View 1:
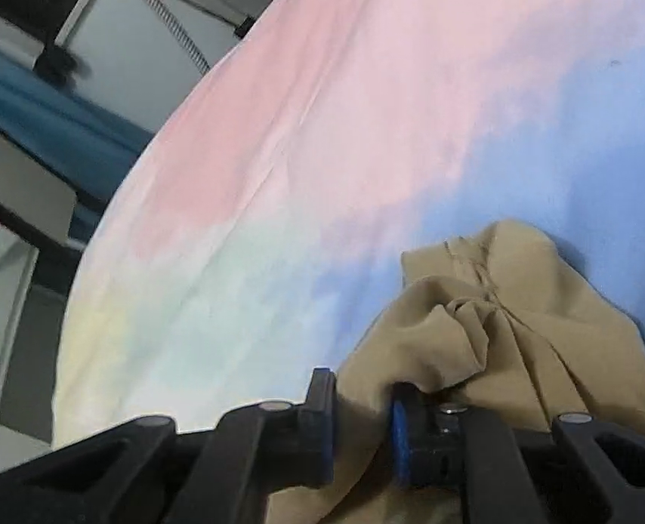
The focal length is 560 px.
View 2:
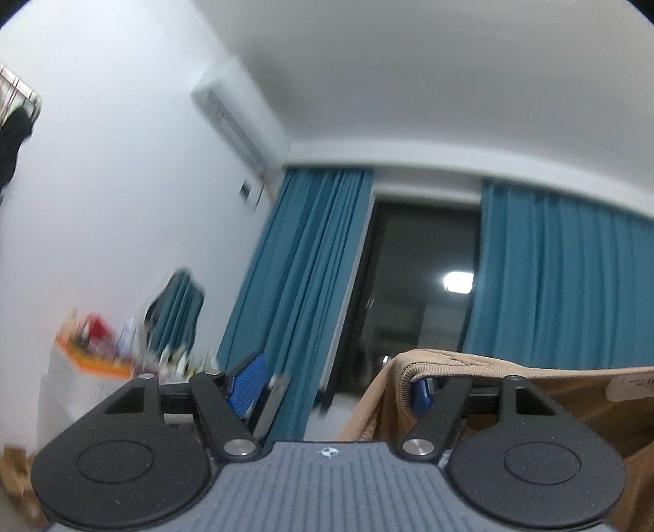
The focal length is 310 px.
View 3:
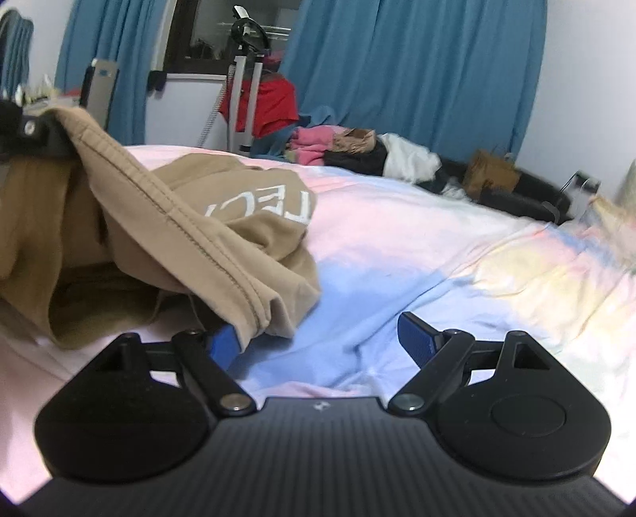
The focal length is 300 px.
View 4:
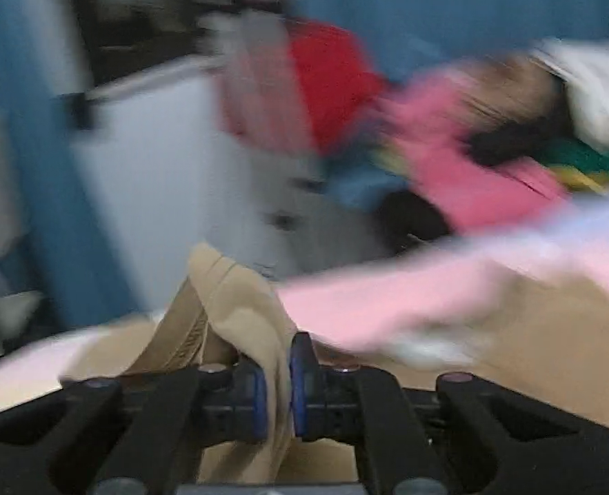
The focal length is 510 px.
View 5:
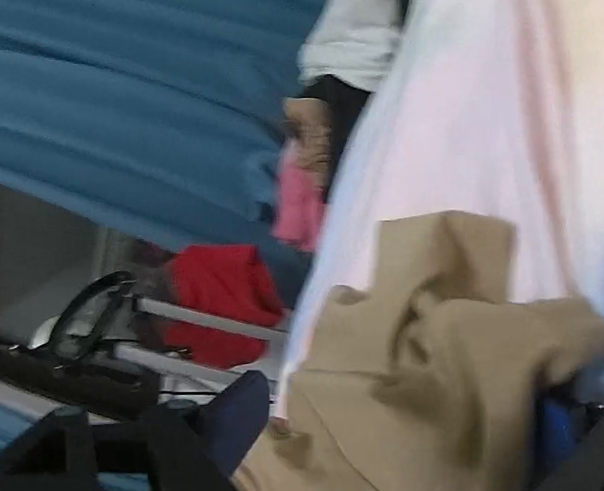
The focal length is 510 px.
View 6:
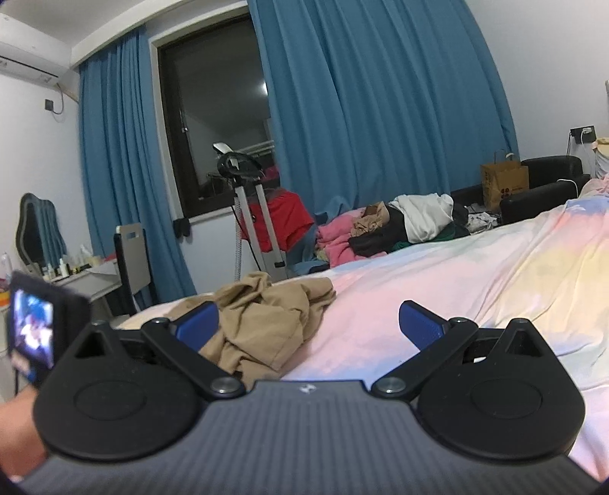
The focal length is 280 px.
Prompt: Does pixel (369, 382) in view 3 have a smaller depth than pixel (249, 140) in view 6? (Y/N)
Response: Y

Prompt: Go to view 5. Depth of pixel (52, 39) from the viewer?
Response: ~1.307 metres

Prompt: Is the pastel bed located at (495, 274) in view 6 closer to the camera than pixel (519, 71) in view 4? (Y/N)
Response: Y

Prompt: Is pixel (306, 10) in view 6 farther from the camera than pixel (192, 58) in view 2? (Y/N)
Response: Y

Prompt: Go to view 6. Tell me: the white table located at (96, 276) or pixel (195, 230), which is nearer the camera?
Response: the white table located at (96, 276)

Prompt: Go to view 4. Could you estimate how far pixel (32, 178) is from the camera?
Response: ~1.297 metres

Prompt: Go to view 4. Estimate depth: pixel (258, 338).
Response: ~0.127 metres

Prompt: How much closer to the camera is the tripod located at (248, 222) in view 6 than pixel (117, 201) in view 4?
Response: 0.353 metres

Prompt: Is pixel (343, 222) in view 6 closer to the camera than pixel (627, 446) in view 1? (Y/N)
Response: N

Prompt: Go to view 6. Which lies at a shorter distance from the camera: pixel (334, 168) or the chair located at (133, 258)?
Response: the chair located at (133, 258)

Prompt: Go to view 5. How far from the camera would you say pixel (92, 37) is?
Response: ~1.331 metres

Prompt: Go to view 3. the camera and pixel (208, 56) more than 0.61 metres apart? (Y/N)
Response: Y

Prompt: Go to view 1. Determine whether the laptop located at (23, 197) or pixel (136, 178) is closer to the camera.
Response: pixel (136, 178)

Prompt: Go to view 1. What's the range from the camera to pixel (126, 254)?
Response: ~0.511 metres

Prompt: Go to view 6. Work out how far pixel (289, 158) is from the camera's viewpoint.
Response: ~1.546 metres

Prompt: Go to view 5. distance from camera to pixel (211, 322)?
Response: ~1.172 metres

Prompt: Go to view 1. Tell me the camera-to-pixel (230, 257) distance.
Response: ~0.366 metres

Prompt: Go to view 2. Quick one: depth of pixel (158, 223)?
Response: ~1.330 metres

